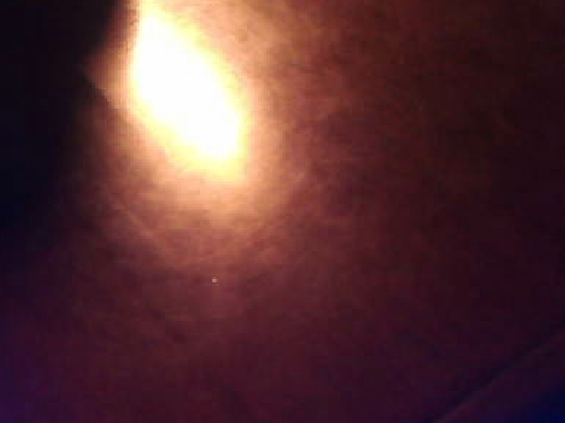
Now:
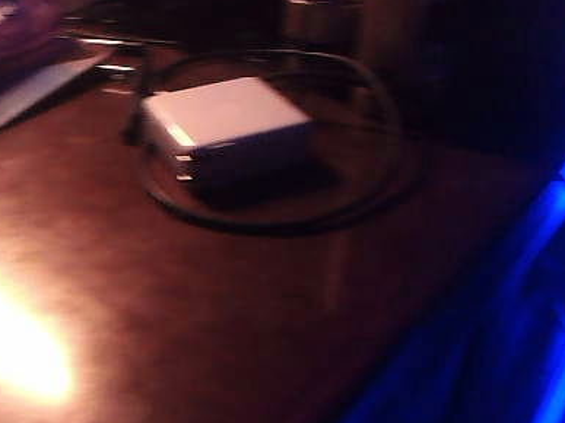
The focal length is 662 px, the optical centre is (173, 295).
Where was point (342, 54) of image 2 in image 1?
out of view
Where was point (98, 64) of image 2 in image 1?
out of view
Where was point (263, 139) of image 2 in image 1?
out of view
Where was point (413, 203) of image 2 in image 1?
out of view
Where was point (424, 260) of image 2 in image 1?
out of view
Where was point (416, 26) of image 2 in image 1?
out of view
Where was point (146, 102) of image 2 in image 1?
out of view
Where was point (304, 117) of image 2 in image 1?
out of view
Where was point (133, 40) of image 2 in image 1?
out of view
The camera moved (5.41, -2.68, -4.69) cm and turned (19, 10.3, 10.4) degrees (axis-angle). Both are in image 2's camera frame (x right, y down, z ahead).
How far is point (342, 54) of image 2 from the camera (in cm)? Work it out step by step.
Match in image 1: out of view, so can't triangulate
Depth by eye ~ 46.2 cm
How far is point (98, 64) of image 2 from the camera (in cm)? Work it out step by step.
Match in image 1: out of view, so can't triangulate
Depth by eye ~ 53.0 cm
